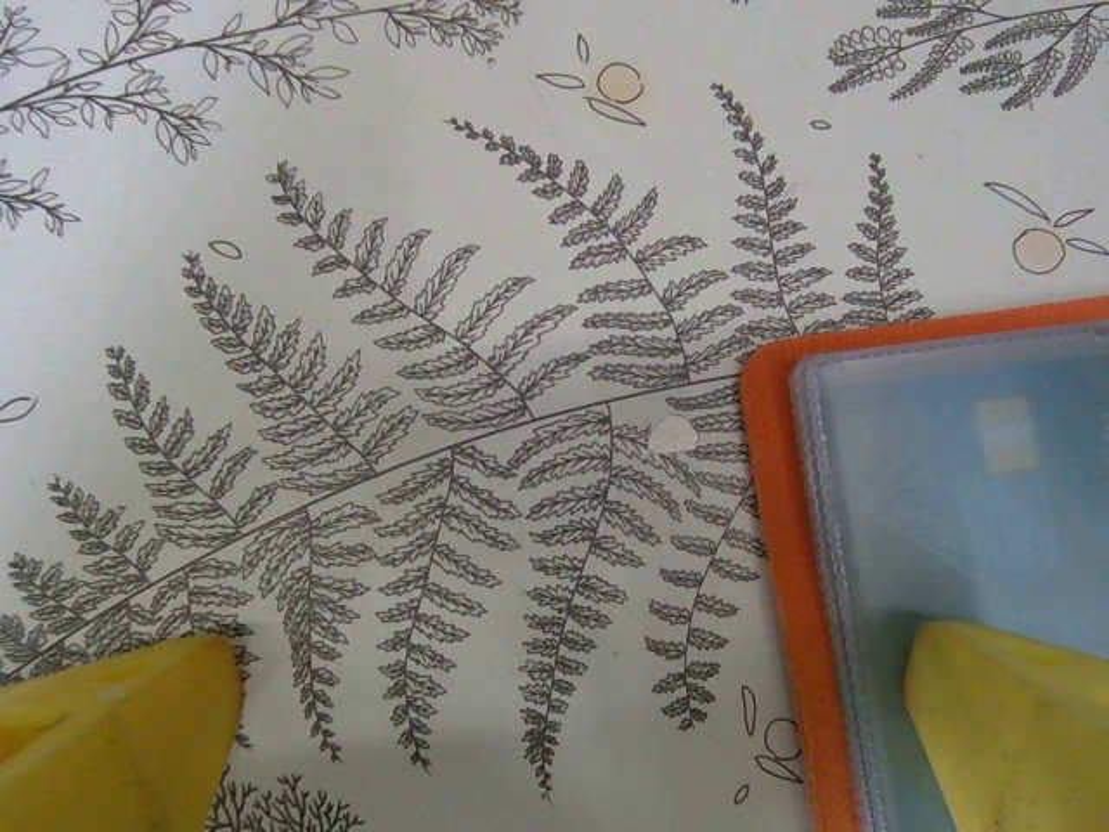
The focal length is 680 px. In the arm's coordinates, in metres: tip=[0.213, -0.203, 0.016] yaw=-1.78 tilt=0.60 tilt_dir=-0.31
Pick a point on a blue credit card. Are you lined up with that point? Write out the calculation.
Blue credit card: at (957, 455)
Spot straight below the gripper: (570, 657)
Error right in the image: about 0.058 m
Error up in the image: about 0.028 m
Image right, in the arm's axes = (cos(yaw), sin(yaw)) = (cos(-1.78), sin(-1.78)) = (-0.208, -0.978)
Image up, in the arm's axes = (-sin(yaw), cos(yaw)) = (0.978, -0.208)
Move = error right * image right + error up * image up = 0.058 * (-0.208, -0.978) + 0.028 * (0.978, -0.208) = (0.015, -0.063) m
New position = tip + move = (0.213, -0.203) + (0.015, -0.063) = (0.228, -0.266) m
Length of the move = sqrt(0.015^2 + (-0.063)^2) = 0.065 m
Lined up (within 0.02 m)? 0.065 >= 0.02, so no
